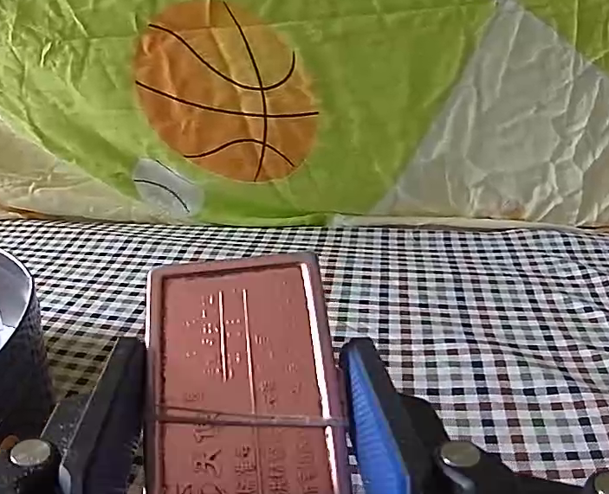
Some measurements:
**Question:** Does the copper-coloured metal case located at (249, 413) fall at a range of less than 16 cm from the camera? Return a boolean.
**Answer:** true

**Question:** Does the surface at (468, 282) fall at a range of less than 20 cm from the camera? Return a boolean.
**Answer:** false

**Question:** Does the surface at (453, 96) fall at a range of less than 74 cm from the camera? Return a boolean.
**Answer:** true

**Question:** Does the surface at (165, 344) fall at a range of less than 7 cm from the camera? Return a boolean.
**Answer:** false

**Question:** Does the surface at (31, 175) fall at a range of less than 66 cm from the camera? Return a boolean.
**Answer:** true

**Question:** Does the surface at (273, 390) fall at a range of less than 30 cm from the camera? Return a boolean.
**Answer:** true

